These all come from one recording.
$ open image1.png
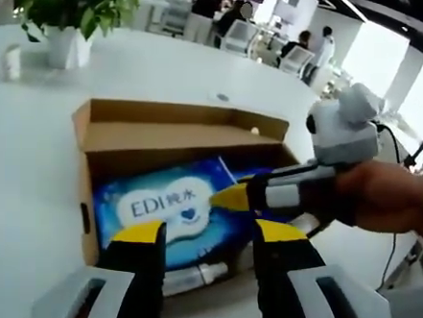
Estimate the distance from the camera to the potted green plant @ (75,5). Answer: The potted green plant @ (75,5) sits about 27.8 cm away.
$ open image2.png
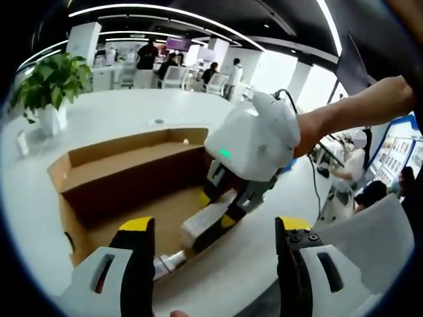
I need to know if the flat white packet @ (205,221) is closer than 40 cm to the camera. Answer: yes
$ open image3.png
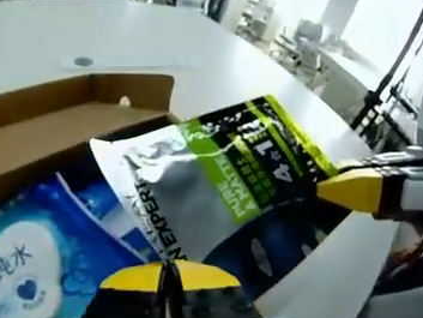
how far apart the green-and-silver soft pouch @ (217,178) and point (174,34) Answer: ~68.3 cm
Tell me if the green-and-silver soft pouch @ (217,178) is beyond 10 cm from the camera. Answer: yes
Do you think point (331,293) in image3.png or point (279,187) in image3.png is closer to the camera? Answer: Point (279,187) in image3.png is nearer the lens.
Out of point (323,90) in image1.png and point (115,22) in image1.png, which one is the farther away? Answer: Point (323,90) in image1.png.
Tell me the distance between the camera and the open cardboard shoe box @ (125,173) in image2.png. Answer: It's 18.0 cm away.
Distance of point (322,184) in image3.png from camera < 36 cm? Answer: yes
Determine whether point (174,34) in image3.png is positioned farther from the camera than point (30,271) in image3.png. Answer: yes
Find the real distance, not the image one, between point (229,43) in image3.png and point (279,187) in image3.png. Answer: I'd say 78.2 cm.
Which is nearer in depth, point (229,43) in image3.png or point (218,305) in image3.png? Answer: Point (218,305) in image3.png sits closer.
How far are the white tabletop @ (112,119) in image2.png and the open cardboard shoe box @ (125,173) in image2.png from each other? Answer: It's about 40.2 cm.
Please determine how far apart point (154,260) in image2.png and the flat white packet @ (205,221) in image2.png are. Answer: Just about 9.6 cm.
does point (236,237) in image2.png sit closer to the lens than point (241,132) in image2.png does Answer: no
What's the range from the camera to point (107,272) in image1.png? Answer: Depth: 5.9 cm.
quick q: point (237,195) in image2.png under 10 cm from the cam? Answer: no
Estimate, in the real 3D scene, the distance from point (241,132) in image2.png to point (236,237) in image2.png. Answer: They're about 21.5 cm apart.
